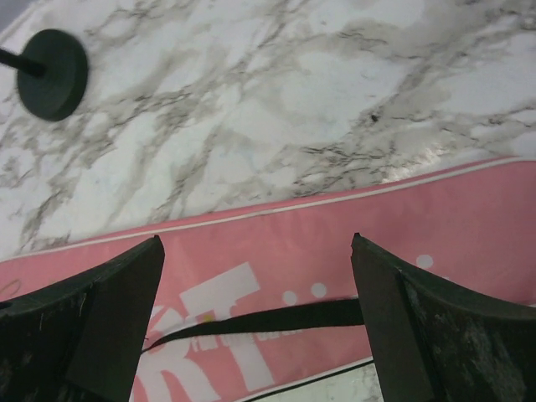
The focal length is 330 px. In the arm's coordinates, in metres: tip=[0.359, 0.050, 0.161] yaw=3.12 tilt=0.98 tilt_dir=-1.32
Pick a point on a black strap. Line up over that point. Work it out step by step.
Black strap: at (333, 313)
Where the gripper would land: (317, 235)
Error right in the picture ≈ 0.011 m
Error up in the picture ≈ -0.058 m
Picture right, in the arm's axes = (cos(yaw), sin(yaw)) = (cos(3.12), sin(3.12)) = (-1.000, 0.022)
Picture up, in the arm's axes = (-sin(yaw), cos(yaw)) = (-0.022, -1.000)
Move = error right × picture right + error up × picture up = 0.011 × (-1.000, 0.022) + (-0.058) × (-0.022, -1.000) = (-0.010, 0.058) m
Goal = tip + move = (0.359, 0.050) + (-0.010, 0.058) = (0.349, 0.108) m
Distance to move = √((-0.010)² + 0.058²) = 0.059 m
Lined up to begin with (within 0.02 m)? 0.059 ≥ 0.02, so no
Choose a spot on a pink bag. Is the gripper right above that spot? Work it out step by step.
Pink bag: at (274, 255)
Where the gripper would land: (317, 235)
Error right in the picture ≈ -0.035 m
Error up in the picture ≈ -0.017 m
Picture right, in the arm's axes = (cos(yaw), sin(yaw)) = (cos(3.12), sin(3.12)) = (-1.000, 0.022)
Picture up, in the arm's axes = (-sin(yaw), cos(yaw)) = (-0.022, -1.000)
Move = error right × picture right + error up × picture up = -0.035 × (-1.000, 0.022) + (-0.017) × (-0.022, -1.000) = (0.035, 0.016) m
Goal = tip + move = (0.359, 0.050) + (0.035, 0.016) = (0.394, 0.066) m
Distance to move = √(0.035² + 0.016²) = 0.038 m
Lined up (within 0.02 m)? 0.038 ≥ 0.02, so no
